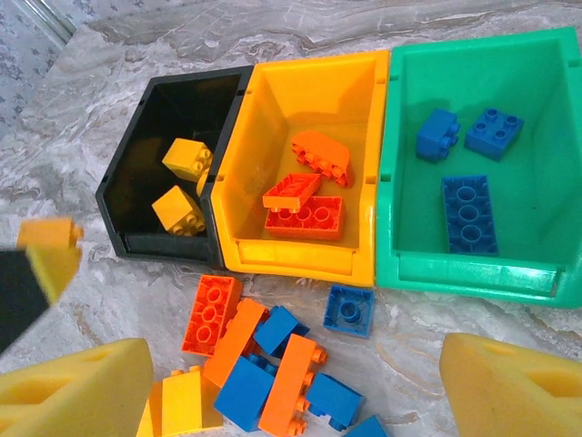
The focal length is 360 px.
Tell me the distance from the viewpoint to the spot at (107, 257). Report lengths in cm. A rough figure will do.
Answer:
38 centimetres, roughly.
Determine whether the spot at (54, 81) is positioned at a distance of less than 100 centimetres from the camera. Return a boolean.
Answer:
true
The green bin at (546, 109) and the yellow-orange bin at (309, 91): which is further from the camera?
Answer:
Looks like the yellow-orange bin.
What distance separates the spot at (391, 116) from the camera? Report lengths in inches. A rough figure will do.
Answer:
That's 10 inches.
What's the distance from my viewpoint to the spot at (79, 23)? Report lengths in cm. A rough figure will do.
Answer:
It's roughly 67 centimetres from the lens.
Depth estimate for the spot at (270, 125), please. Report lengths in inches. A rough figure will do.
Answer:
Depth: 13 inches.
